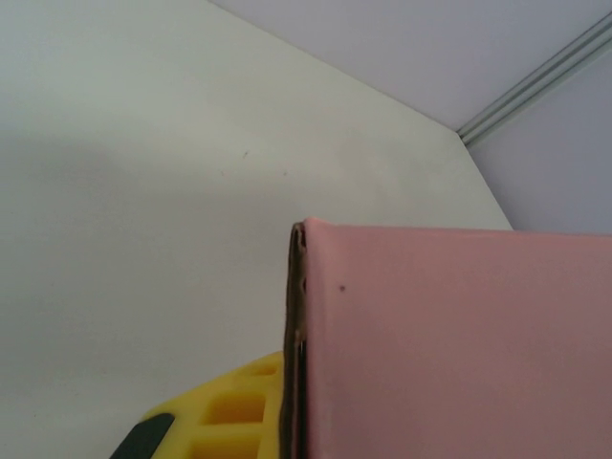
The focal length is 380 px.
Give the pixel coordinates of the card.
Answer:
[459, 344]

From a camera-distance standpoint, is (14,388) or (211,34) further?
(211,34)

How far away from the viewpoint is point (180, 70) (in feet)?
1.06

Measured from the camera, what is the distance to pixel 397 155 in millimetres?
522

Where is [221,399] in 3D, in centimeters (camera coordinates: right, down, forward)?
(-1.5, 3.1, 6.9)

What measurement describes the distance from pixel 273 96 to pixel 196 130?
130mm

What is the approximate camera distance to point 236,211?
27.7cm

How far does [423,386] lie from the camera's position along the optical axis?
59 millimetres

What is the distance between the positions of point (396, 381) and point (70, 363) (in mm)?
163

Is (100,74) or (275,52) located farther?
(275,52)

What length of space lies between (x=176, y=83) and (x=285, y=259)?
6.83 inches

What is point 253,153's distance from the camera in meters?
0.33

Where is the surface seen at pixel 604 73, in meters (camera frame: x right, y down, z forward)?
(0.501, -0.259, 0.615)

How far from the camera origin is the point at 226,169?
293 millimetres

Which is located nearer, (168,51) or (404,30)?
(168,51)

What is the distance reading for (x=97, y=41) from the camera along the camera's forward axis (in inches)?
11.04

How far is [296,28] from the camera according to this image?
1.577 ft

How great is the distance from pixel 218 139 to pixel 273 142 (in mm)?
61
